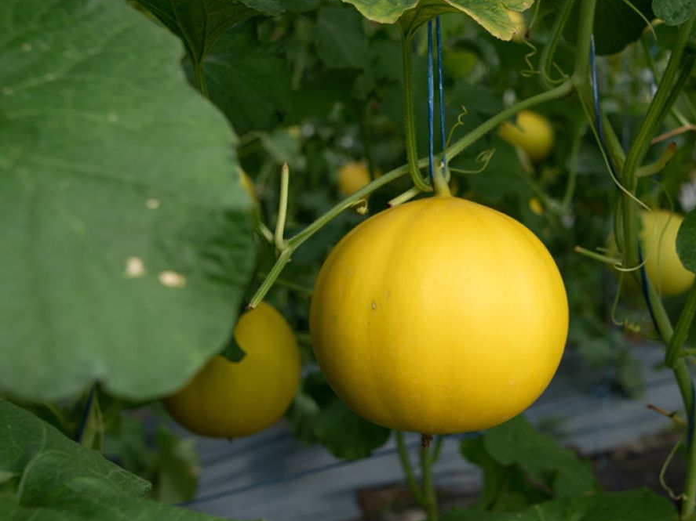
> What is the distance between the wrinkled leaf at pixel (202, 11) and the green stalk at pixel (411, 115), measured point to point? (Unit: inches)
5.8 inches.
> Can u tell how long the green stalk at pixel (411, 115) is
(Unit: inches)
3.9 inches.
